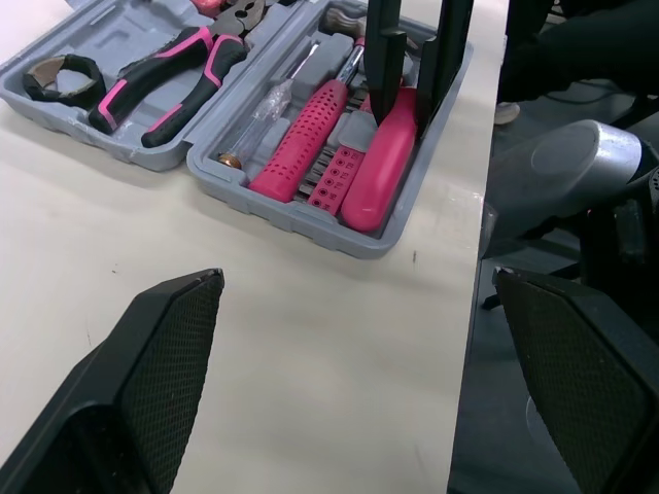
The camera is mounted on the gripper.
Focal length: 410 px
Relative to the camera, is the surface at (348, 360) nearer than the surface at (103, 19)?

yes

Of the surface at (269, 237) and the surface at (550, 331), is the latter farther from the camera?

no

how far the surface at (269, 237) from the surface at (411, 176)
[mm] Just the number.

83

